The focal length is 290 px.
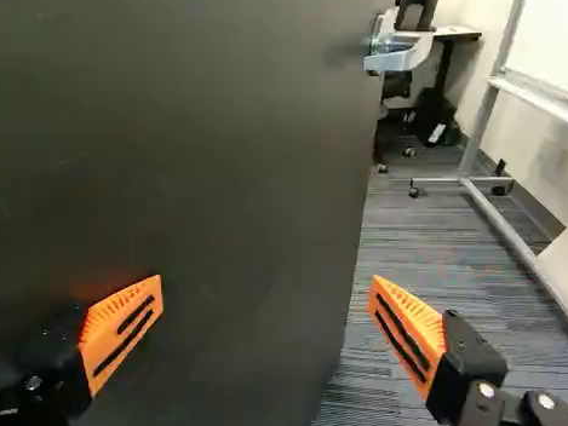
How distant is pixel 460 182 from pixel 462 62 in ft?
4.01

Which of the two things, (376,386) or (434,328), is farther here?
(376,386)

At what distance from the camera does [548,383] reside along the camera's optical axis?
98.7 centimetres

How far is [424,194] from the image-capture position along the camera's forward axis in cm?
189.3

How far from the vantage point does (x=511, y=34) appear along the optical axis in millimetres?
1370

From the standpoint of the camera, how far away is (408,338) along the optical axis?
142 mm

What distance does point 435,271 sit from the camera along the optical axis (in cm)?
137.9

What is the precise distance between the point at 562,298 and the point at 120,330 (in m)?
1.53

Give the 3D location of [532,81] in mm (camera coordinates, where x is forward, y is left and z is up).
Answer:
(1259, -994, 530)

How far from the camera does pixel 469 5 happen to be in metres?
2.32

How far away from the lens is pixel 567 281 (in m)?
1.20

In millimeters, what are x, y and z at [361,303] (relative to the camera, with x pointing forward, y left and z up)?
(1249, -322, -380)

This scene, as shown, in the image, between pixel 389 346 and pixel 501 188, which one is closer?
pixel 389 346

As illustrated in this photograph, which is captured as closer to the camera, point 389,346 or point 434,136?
point 389,346

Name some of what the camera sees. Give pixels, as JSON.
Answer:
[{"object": "silver lever handle", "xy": [396, 53]}]

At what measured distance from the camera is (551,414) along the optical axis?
10.0 cm

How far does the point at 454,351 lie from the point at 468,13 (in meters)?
3.01

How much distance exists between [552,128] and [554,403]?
1.93 metres
